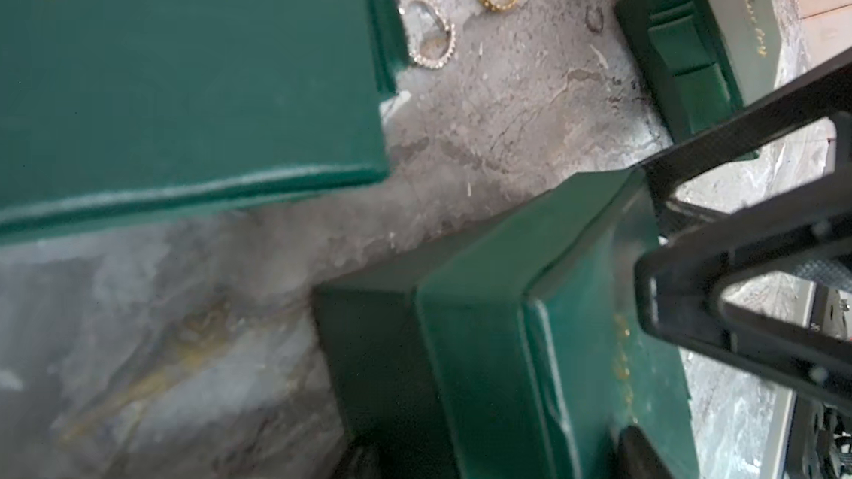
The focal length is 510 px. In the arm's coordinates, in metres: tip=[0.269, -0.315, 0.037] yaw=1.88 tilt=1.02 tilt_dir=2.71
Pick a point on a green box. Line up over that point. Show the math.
Green box: pixel (495, 318)
Where the gripper would land: (417, 430)
Error right in the picture: about -0.021 m, ignoring height (the point only appears right of the landing spot because of the viewpoint)
Error up in the picture: about 0.025 m
Picture right, in the arm's axes = (cos(yaw), sin(yaw)) = (cos(1.88), sin(1.88)) = (-0.304, 0.953)
Picture up, in the arm's axes = (-sin(yaw), cos(yaw)) = (-0.953, -0.304)
Move = error right * picture right + error up * picture up = -0.021 * (-0.304, 0.953) + 0.025 * (-0.953, -0.304) = (-0.017, -0.028) m
Target = tip + move = (0.269, -0.315) + (-0.017, -0.028) = (0.252, -0.343) m
Distance to move = sqrt((-0.017)^2 + (-0.028)^2) = 0.033 m
Lined up already (within 0.02 m)? 0.033 >= 0.02, so no
